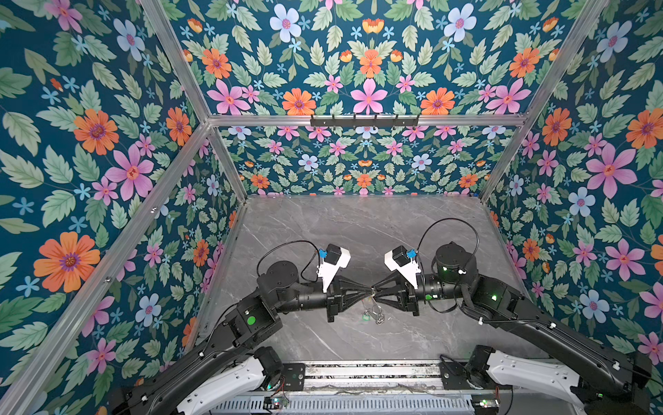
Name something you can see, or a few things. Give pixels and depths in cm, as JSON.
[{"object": "aluminium base rail", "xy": [403, 387], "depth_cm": 73.9}, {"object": "black hook rail", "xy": [353, 121], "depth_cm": 93.6}]
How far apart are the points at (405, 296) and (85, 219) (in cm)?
70.2
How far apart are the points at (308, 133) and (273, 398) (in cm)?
90.4
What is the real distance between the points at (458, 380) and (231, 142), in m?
1.166
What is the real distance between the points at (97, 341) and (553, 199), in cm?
133.6
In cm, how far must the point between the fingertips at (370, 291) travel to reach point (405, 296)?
7.6
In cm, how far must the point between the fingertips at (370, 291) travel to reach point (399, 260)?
10.1
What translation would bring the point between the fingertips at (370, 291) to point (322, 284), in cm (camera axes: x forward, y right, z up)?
-3.5, -10.3, 2.3
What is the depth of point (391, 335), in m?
0.837
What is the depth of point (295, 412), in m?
0.702
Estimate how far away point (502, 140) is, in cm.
103.2
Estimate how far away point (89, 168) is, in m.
0.551
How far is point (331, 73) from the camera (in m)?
0.837
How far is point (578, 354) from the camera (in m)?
0.418
